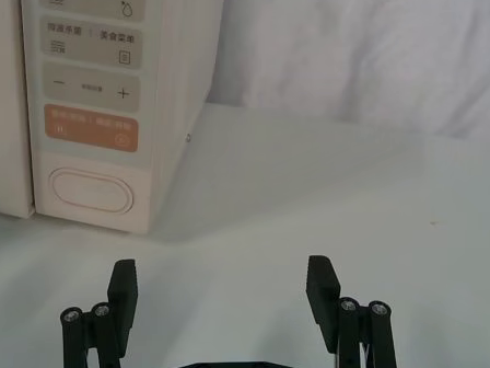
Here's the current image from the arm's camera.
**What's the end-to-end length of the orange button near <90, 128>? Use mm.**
My estimate is 58mm.

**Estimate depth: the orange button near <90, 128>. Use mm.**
About 258mm from the camera.

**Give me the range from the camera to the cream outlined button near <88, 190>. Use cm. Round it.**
About 28cm.

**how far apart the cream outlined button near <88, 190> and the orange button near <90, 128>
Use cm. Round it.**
approx 5cm

